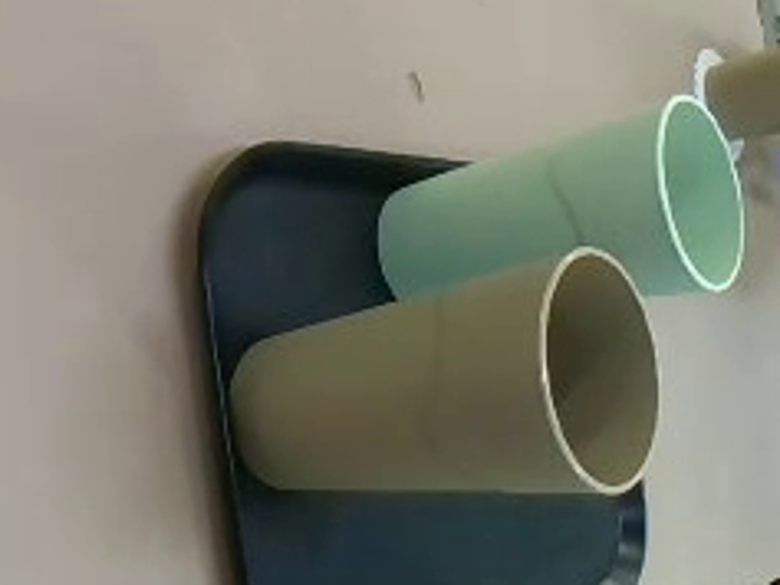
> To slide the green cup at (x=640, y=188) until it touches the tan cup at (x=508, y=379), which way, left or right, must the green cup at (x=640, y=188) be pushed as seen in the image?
left
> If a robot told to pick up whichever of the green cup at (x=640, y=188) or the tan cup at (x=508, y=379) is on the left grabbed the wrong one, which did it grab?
the green cup
